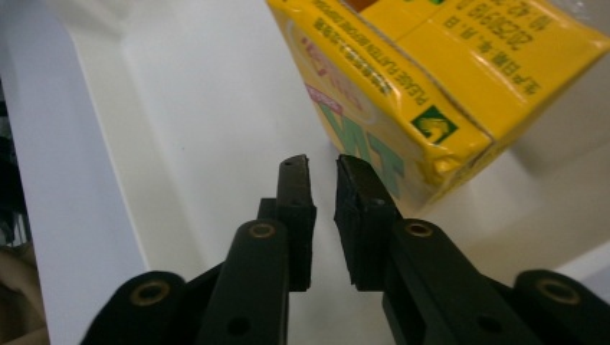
Between the spot at (33, 235) and the spot at (156, 289), the nearer to the camera turns out to be the spot at (156, 289).
Looking at the spot at (147, 97) and the spot at (364, 226), the camera sits closer to the spot at (364, 226).
The actual distance between the spot at (33, 235) and the spot at (147, 97) is close to 4.9 inches.
Taking depth into account, the spot at (364, 226) and the spot at (471, 62) are 1.6 inches apart.
Relative to the camera, the spot at (471, 62) sits at a depth of 2.4 inches.
Of the spot at (78, 324) and the spot at (597, 206), nearest the camera position is the spot at (597, 206).
The 3D distance between the spot at (156, 289) and the spot at (597, 206) comes to 6.9 inches.
